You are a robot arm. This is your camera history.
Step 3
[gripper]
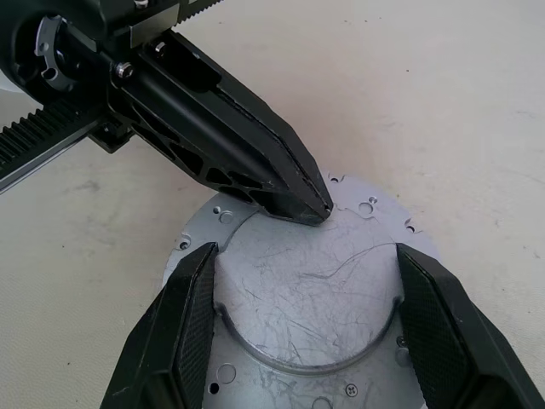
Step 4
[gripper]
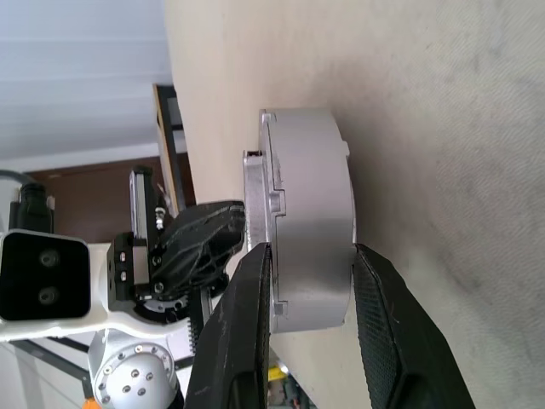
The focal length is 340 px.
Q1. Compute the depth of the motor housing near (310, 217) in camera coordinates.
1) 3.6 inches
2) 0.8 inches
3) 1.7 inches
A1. 1) 3.6 inches

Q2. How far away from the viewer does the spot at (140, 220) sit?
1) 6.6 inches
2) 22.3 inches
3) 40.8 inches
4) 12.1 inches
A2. 1) 6.6 inches

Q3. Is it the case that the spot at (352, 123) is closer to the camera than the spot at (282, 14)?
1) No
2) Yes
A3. 2) Yes

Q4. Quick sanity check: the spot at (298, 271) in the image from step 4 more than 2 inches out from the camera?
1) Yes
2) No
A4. 1) Yes

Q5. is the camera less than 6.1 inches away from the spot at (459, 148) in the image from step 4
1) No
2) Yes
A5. 2) Yes

